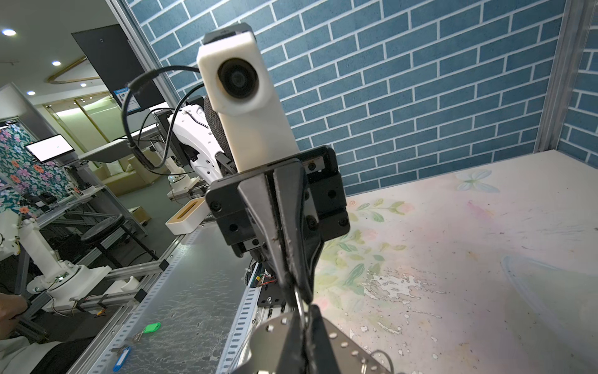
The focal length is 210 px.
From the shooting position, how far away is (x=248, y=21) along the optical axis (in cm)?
54.4

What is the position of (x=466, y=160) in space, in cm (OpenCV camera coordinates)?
(51.6, -10.6, 67.1)

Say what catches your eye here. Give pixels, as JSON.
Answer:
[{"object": "small silver ring", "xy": [300, 304]}]

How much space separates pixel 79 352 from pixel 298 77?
999mm

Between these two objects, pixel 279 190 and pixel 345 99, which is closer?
pixel 279 190

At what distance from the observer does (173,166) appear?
433mm

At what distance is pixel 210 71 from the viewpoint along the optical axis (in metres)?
0.094

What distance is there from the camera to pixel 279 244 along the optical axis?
10.4 cm

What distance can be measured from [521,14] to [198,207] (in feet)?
3.736

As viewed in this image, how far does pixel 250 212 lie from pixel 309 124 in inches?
23.11

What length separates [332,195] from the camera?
0.160 metres

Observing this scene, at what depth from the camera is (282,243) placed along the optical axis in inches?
4.14

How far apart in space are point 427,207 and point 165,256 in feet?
2.993

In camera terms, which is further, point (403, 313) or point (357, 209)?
point (357, 209)

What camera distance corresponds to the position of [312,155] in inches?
6.01

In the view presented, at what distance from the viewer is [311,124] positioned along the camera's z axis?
0.664 m

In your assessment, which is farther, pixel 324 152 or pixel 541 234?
pixel 541 234

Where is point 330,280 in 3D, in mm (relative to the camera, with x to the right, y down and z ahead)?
(61, 182, 484)
